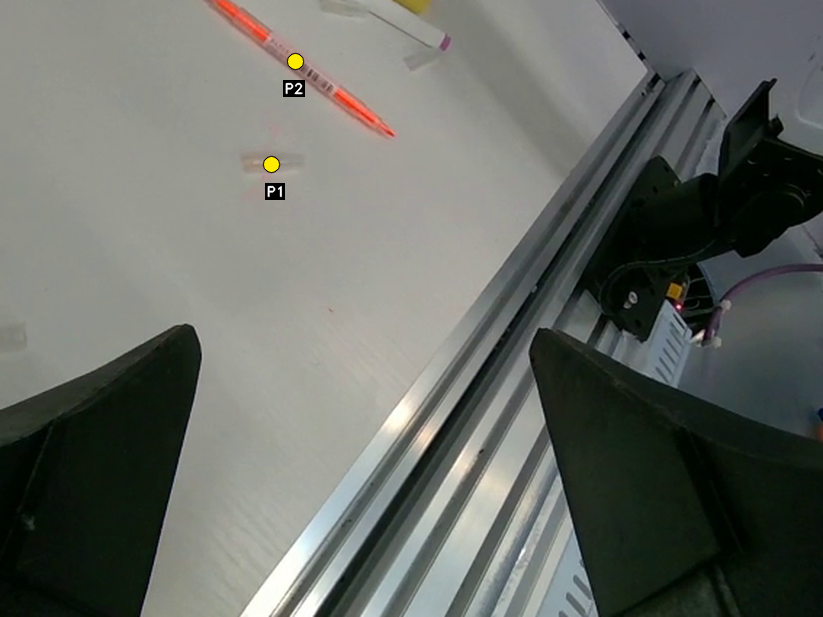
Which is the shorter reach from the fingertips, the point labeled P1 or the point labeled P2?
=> The point labeled P1
